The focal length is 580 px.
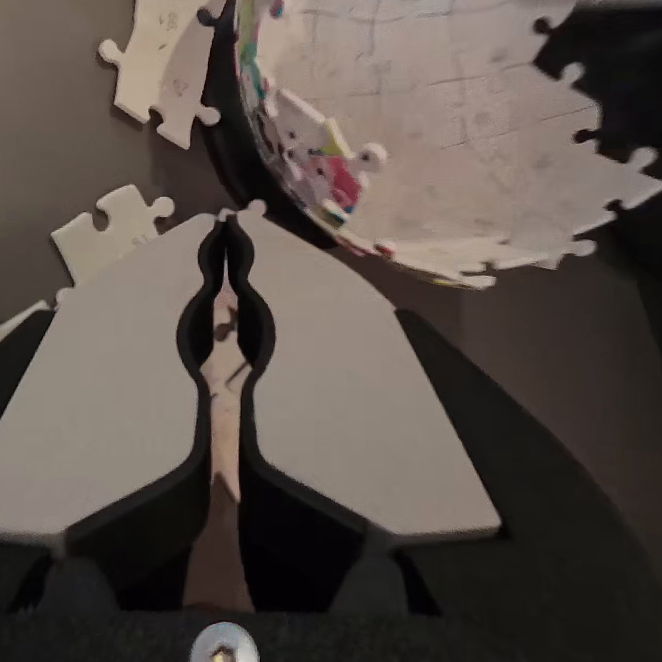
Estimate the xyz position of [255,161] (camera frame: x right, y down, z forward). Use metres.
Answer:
(-0.024, -0.054, 0.175)

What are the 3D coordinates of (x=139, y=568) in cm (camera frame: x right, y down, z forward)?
(-2.4, 2.9, 7.2)

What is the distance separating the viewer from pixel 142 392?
0.08 metres

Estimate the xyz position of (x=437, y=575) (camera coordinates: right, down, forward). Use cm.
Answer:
(1.0, 2.4, 6.5)

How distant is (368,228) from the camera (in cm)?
15.2

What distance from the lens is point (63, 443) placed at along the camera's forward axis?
0.07 meters

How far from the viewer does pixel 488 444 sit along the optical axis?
80 millimetres

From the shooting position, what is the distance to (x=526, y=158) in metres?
0.19

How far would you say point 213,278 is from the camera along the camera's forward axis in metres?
0.11

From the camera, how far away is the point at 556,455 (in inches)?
3.14

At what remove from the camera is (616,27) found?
0.947 ft

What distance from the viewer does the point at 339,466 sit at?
0.07 m
